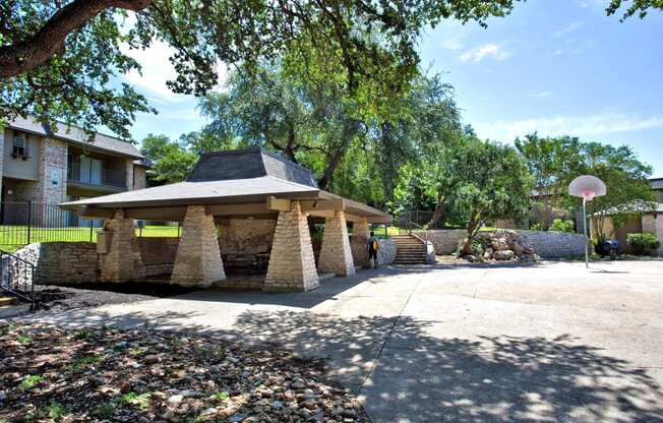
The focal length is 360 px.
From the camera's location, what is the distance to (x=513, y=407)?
3.09 m

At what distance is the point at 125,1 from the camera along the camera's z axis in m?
5.42

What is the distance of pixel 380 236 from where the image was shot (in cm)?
2302

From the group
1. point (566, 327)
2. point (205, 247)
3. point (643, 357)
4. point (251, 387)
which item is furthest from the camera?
point (205, 247)

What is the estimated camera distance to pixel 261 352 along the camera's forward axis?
476 cm

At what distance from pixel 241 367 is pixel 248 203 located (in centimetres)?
625

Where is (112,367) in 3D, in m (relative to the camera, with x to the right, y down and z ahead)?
(-2.39, 1.70, 3.97)

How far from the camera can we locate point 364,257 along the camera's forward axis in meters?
17.1

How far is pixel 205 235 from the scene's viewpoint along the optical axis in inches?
414

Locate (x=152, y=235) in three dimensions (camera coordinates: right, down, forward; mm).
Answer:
(-9622, 1281, 19531)

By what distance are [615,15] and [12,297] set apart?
1282 cm

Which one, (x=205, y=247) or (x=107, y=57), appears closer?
(x=107, y=57)

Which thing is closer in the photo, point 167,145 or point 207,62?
point 207,62

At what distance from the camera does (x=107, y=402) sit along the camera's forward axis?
312cm

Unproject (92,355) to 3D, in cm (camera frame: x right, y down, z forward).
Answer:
(-287, 173, 437)

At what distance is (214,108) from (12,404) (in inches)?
722

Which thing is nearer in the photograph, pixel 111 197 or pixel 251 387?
pixel 251 387

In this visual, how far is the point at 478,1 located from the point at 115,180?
26057mm

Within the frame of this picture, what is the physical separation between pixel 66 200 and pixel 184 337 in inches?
874

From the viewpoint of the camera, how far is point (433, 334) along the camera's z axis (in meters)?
5.43

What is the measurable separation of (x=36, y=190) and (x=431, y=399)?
2418cm

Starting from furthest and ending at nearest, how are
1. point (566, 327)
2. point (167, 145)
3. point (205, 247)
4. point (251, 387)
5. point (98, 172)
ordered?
point (167, 145)
point (98, 172)
point (205, 247)
point (566, 327)
point (251, 387)

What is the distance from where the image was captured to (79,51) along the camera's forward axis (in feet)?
27.4
